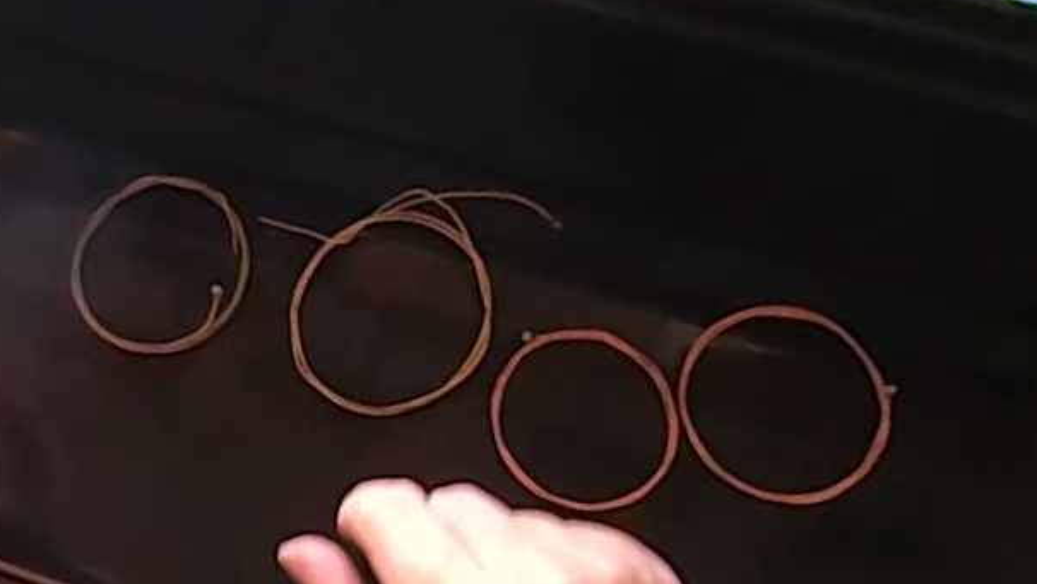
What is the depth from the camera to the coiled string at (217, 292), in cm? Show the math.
Edge pixels: (68, 264), (252, 264)
Physical size parallel to the image plane ≈ 6.8 cm
Size in pixels = 252 - 68 = 184 px
Focal length ≈ 1090 px
Distance = focal length · physical size / size in pixels = 1090 · 6.8 / 184 = 40.3 cm
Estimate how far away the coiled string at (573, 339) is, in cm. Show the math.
Edge pixels: (488, 422), (680, 422)
Physical size parallel to the image plane ≈ 6.7 cm
Size in pixels = 680 - 488 = 192 px
Distance = focal length · physical size / size in pixels = 1090 · 6.7 / 192 = 38.0 cm
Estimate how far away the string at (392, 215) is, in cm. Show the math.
Edge pixels: (263, 224), (560, 224)
Physical size parallel to the image plane ≈ 10.7 cm
Size in pixels = 560 - 263 = 297 px
Distance = focal length · physical size / size in pixels = 1090 · 10.7 / 297 = 39.3 cm
